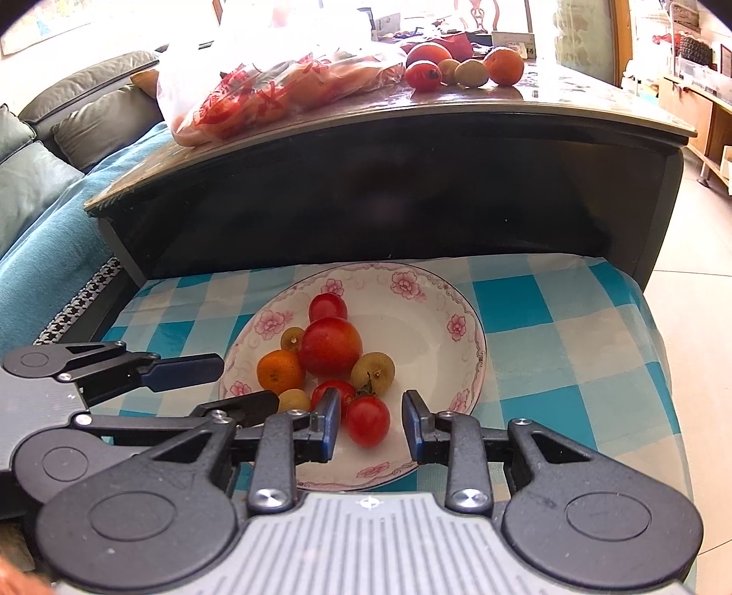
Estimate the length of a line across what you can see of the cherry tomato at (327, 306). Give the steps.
Actual size ≈ 2.8 cm
Edge pixels: (309, 308), (345, 305)
Size in pixels = √((345 - 309)² + (308 - 305)²) = 36 px
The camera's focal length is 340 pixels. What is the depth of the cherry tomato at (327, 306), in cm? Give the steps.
Distance from the camera = focal length · actual size / size in pixels = 340 · 2.8 / 36 = 26.4 cm
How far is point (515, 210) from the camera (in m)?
0.25
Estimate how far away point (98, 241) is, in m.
0.36
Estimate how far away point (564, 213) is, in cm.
24.3
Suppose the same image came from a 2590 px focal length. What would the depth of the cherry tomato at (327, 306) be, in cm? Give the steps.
Distance from the camera = focal length · actual size / size in pixels = 2590 · 2.8 / 36 = 201.4 cm
